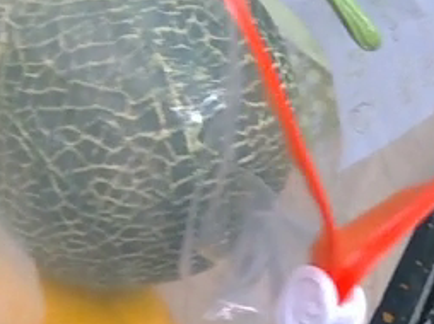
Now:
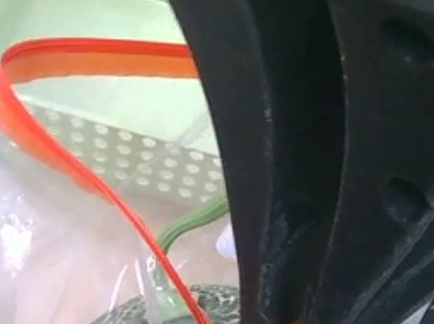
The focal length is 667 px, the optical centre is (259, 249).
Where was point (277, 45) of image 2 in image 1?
moved
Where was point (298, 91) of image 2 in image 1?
moved
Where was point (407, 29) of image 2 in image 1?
moved
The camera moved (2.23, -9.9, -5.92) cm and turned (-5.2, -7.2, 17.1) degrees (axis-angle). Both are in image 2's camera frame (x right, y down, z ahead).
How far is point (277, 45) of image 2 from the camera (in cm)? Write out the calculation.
In image 1: it moved, so can't triangulate
Estimated depth ≈ 10.0 cm
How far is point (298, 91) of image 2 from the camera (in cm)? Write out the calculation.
In image 1: it moved, so can't triangulate
Estimated depth ≈ 11.0 cm
